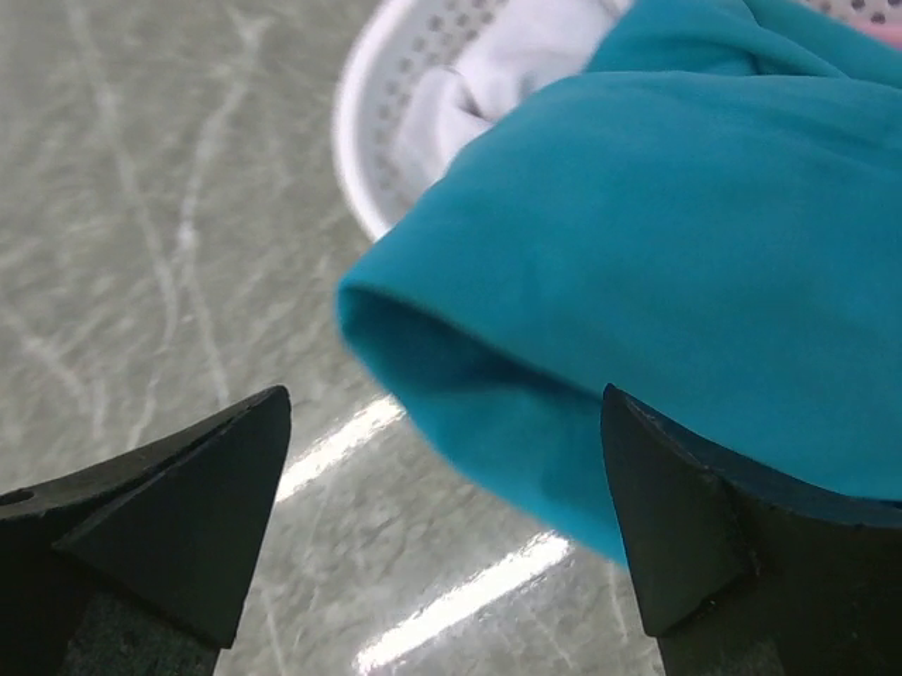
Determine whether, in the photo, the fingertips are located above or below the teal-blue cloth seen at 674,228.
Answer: below
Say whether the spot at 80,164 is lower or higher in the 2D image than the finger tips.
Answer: higher
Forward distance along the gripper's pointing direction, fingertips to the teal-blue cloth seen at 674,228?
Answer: 5.5 centimeters
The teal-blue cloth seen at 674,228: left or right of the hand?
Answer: right
